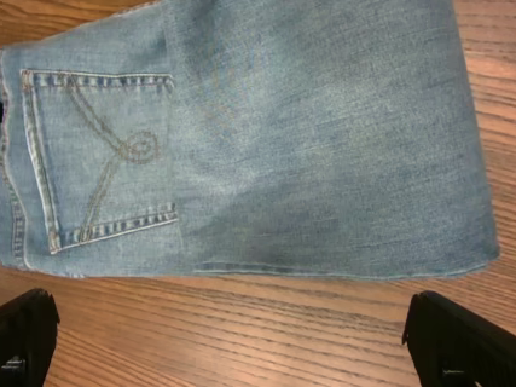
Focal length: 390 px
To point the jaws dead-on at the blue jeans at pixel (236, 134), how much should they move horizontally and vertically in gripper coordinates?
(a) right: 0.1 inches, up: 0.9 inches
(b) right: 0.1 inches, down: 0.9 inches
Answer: (b)
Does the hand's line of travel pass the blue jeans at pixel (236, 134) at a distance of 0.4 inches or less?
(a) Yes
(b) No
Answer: (b)
